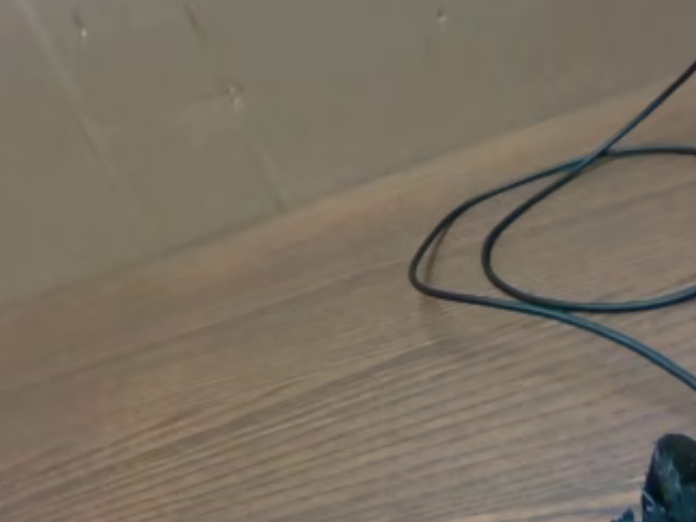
Q: Along the viewing direction, how far away is the surface at <172, 172>? In mm, please. A rough figure will do.
A: 652
Q: Camera-to-surface at <224, 160> range? In mm, please. A rough figure will do.
A: 642
Q: When you look at this photo, can you tell me which of the two, the surface at <104, 164> or the surface at <192, 447>, is positioned farther away from the camera that took it?
A: surface at <104, 164>
Q: Compute the depth of the surface at <400, 417> in camera coordinates. In mm, please. A rough figure will do.
A: 375
Q: How far does the surface at <319, 258> lie from the point of view of this shot? In mm, please. A rough figure will do.
A: 557
